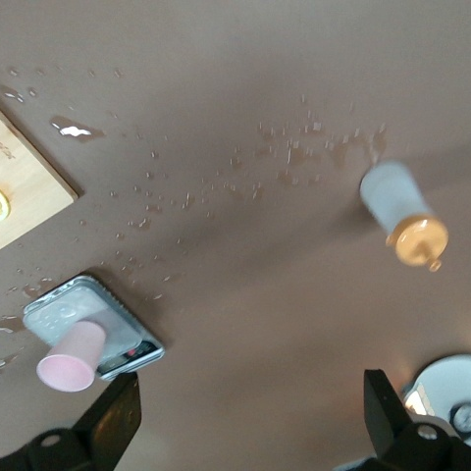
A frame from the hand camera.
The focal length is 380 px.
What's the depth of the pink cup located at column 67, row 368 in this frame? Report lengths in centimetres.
53.4

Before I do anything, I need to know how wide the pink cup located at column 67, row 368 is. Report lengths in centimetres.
7.0

